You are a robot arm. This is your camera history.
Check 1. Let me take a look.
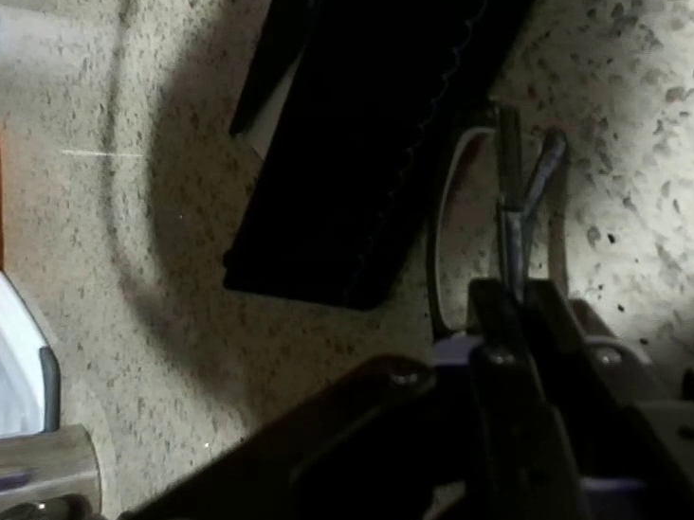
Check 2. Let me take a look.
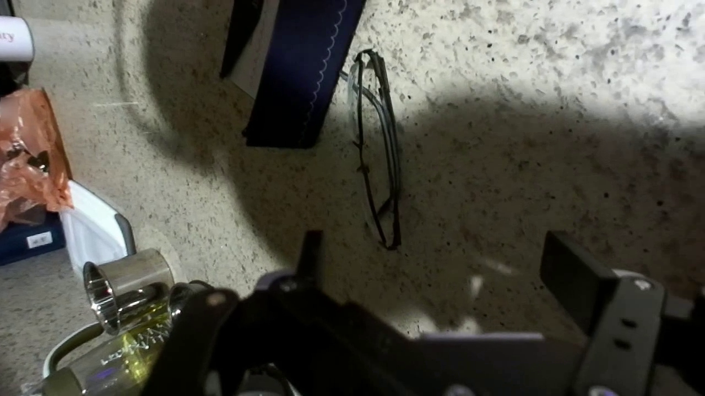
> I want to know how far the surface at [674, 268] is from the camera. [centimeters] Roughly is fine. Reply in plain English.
From the lens, the surface at [674, 268] is about 20 cm away.
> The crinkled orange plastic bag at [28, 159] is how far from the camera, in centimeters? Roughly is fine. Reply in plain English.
Judging by eye, the crinkled orange plastic bag at [28, 159] is 70 cm from the camera.
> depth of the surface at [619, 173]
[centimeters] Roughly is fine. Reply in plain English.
The depth of the surface at [619, 173] is 21 cm.
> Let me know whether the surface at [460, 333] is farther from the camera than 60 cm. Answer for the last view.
no
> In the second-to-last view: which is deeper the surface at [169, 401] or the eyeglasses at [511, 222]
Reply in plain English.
Given the surface at [169, 401] and the eyeglasses at [511, 222], the farther one from the lens is the surface at [169, 401].
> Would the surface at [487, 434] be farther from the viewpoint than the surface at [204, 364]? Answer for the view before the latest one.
no
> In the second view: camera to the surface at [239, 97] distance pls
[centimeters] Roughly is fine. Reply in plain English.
The surface at [239, 97] has a depth from the camera of 39 cm.
